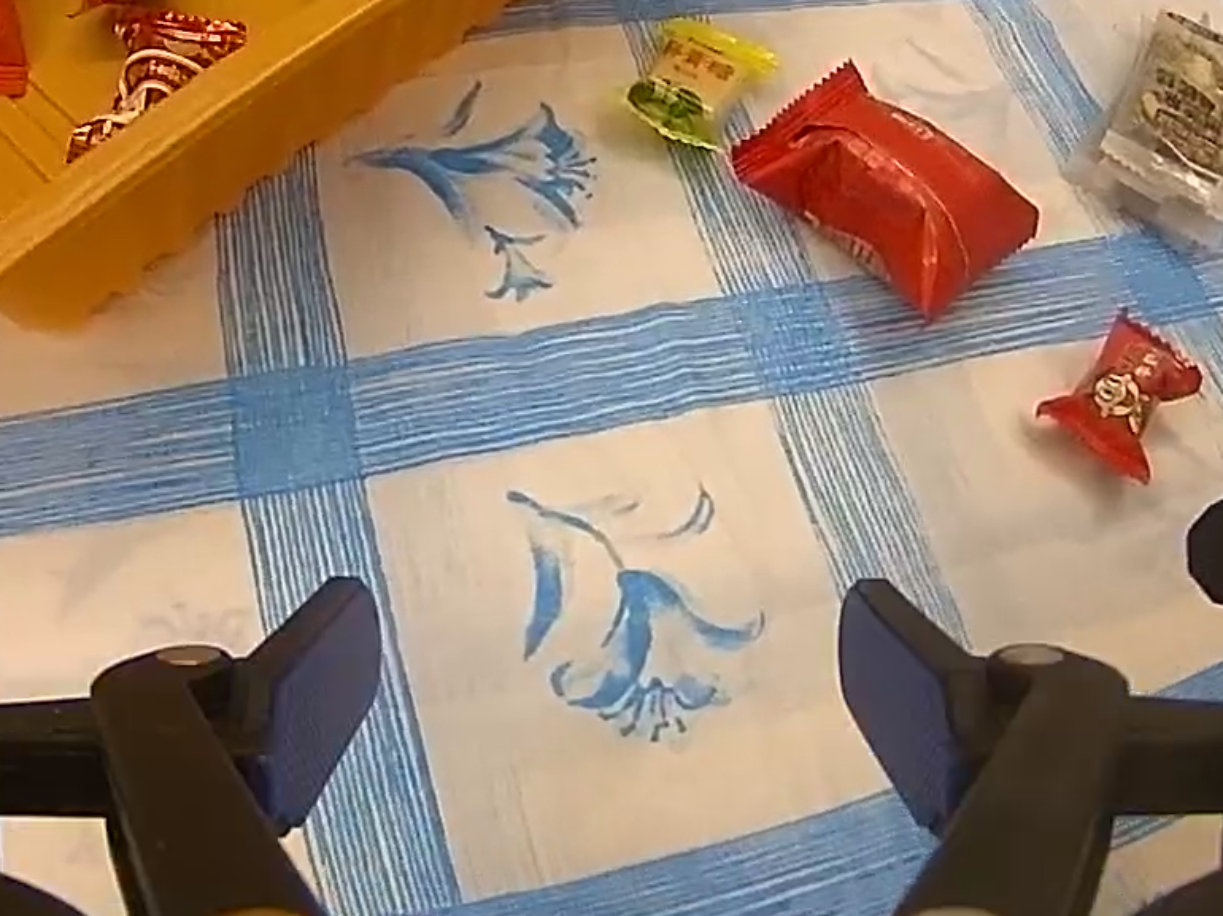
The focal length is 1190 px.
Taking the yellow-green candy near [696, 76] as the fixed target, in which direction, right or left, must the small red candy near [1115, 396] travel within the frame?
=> left
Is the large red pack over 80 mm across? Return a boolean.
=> false
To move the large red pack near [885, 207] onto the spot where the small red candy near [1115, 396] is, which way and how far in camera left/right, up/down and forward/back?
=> right 52 mm; down 43 mm; back 11 mm
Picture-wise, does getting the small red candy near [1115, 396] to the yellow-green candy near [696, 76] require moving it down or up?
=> up
